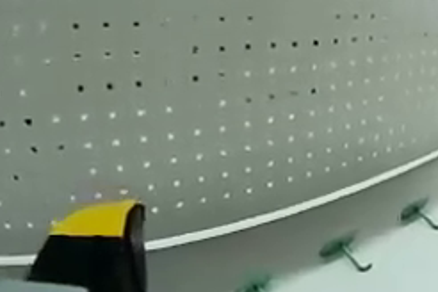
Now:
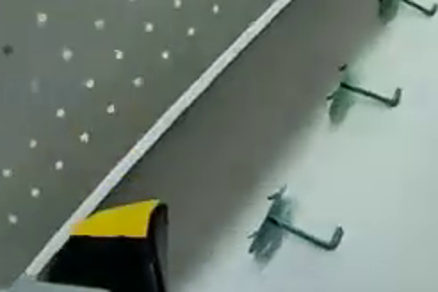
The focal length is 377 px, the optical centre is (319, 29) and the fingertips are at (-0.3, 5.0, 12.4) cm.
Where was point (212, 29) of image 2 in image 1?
[219, 207]
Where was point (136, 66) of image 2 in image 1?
[157, 201]
